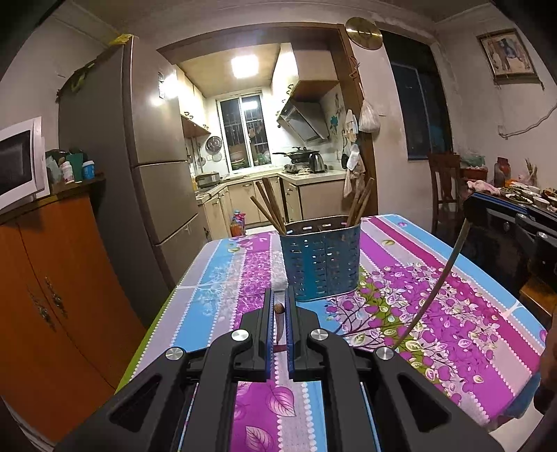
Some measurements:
Operator: Give me the range from the camera to the spot at pixel (334, 343).
[A] 14.7 centimeters
[B] 7.3 centimeters
[C] 10.4 centimeters
[D] 21.0 centimeters
Robot: B
Operator: Looking at this photo, what's the depth of the spot at pixel (234, 248)?
[A] 37.0 centimeters
[B] 71.5 centimeters
[C] 138.1 centimeters
Robot: B
Operator: What's the z-distance of the spot at pixel (395, 140) from the camera?
[A] 282.6 centimeters
[B] 566.9 centimeters
[C] 140.9 centimeters
Robot: C
Operator: distance from the spot at pixel (234, 248) to the spot at pixel (334, 343)?
[A] 66.4 centimeters
[B] 35.6 centimeters
Robot: A
Operator: Estimate the distance from the camera to the spot at pixel (350, 155).
[A] 155.6 centimeters
[B] 264.8 centimeters
Robot: A
Operator: The spot at pixel (358, 217) — depth?
[A] 37.8 centimeters
[B] 17.5 centimeters
[C] 81.3 centimeters
Robot: A
Operator: What's the distance from my viewpoint to the spot at pixel (364, 89)?
[A] 33.0 centimeters
[B] 124.6 centimeters
[C] 64.1 centimeters
Robot: B
